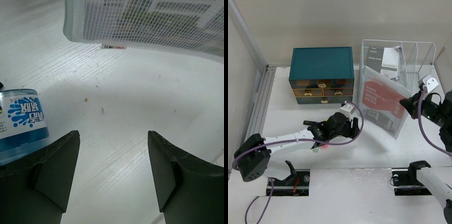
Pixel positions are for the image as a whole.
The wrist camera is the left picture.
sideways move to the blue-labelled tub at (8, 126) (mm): left: 91
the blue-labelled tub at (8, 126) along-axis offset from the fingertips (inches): 0.4
